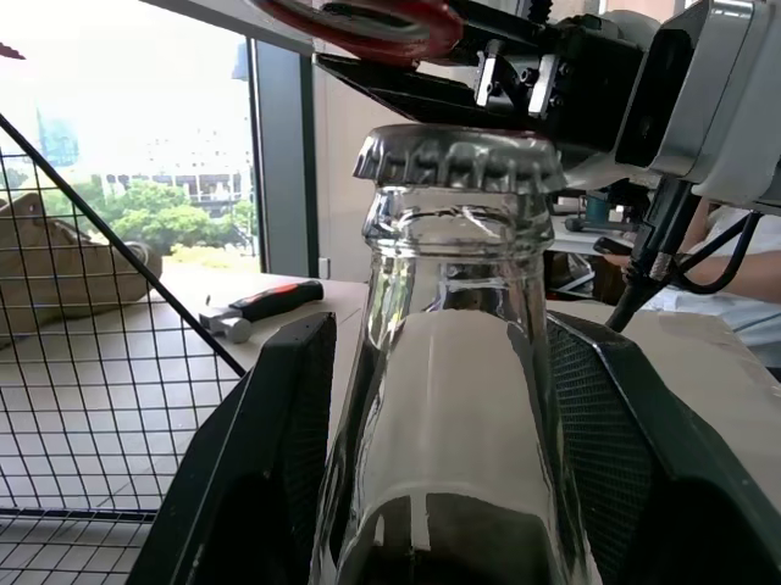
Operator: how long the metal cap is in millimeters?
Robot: 34mm
